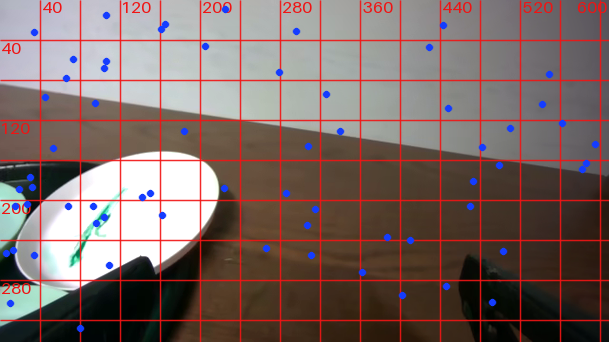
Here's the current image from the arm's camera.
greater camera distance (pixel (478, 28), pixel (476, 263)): Pixel (478, 28).
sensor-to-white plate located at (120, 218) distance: 31.5 cm.
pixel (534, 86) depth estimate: 53.4 cm.
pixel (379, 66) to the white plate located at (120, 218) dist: 46.2 cm.
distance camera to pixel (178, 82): 60.1 cm.
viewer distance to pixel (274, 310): 27.0 cm.
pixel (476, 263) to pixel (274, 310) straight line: 22.1 cm.
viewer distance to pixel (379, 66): 54.7 cm.
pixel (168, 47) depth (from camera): 57.0 cm.
